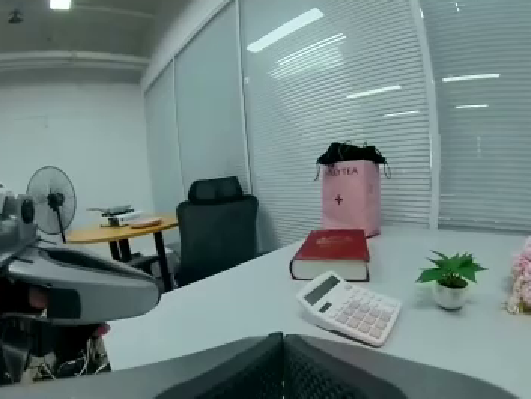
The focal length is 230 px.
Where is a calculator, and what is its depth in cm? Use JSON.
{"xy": [351, 309], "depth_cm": 34.3}
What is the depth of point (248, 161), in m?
1.516
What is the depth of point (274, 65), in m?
1.218
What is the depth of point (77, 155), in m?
2.333
